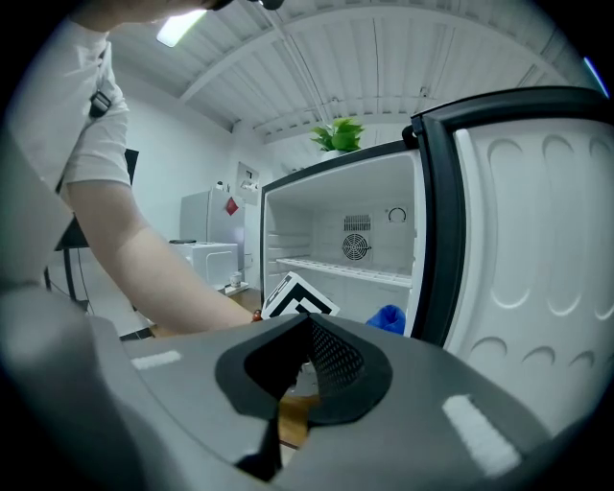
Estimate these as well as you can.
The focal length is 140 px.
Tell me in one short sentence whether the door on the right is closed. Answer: No, the door on the right is wide open.
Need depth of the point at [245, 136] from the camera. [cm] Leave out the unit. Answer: 194.2
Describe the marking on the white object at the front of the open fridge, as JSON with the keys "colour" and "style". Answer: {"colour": "black", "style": "bold, angular, geometric"}
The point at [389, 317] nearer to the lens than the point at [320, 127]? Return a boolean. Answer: true
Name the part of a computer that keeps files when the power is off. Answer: The storage drive
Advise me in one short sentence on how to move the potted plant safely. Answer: Hold it by its pot rather than by the leaves, and keep it upright.
